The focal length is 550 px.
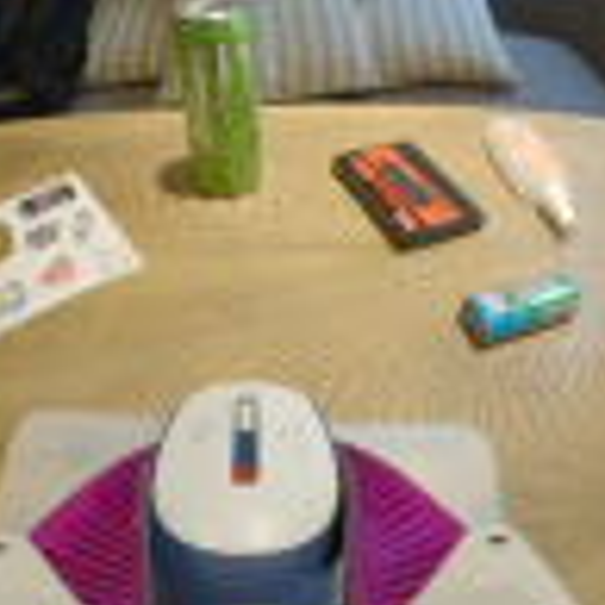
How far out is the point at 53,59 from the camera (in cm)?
100.6

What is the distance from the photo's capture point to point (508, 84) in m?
1.032

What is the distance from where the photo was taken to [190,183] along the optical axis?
0.440 metres

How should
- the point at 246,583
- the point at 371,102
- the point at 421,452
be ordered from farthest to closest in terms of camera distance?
the point at 371,102, the point at 421,452, the point at 246,583

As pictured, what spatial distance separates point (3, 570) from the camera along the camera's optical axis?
8.3 cm

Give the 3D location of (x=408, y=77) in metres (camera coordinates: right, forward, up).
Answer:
(0.227, 1.035, 0.449)

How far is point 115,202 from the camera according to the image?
425mm

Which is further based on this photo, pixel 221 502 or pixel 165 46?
pixel 165 46

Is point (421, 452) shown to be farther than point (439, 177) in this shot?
No

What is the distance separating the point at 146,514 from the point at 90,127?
0.493 metres

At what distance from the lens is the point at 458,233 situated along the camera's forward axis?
39.5 centimetres

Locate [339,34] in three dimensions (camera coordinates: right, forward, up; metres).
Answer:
(0.090, 1.036, 0.550)

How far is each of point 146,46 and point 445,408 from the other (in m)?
1.064

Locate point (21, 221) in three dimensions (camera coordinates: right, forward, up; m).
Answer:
(-0.231, 0.407, 0.064)

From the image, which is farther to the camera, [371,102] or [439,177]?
[371,102]

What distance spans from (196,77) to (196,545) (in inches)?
12.92

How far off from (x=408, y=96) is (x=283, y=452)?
3.287 ft

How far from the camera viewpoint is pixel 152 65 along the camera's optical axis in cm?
105.5

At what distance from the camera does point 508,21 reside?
121.9cm

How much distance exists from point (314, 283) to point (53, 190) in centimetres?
25.1

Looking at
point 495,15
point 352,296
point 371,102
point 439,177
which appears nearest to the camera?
point 352,296

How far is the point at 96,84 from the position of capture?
1.065 metres

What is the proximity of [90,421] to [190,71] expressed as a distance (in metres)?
0.244
